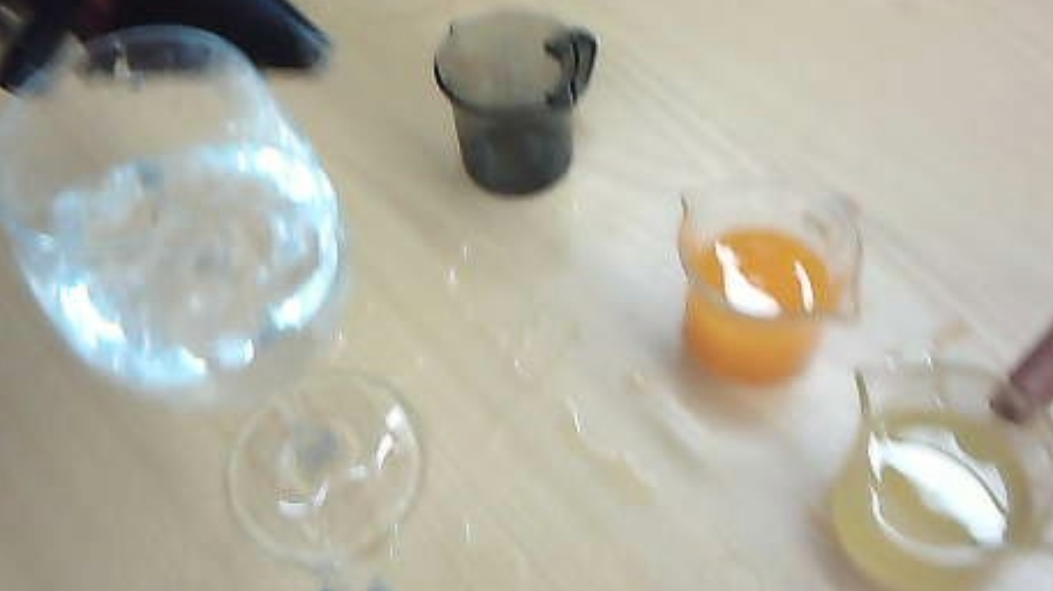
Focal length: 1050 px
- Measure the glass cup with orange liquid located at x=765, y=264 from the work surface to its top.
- 2.0 inches
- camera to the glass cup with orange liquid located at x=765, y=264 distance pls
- 14.8 inches
